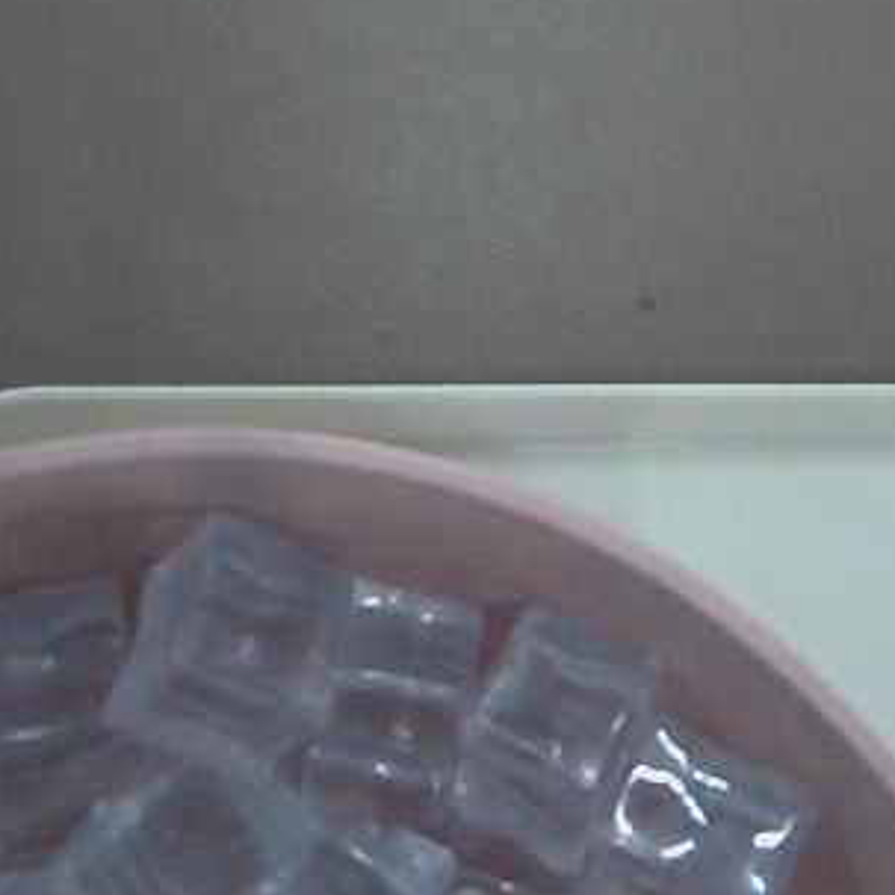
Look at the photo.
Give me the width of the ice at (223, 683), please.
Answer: 25 millimeters
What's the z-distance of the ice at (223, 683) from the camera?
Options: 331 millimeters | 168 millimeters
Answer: 168 millimeters
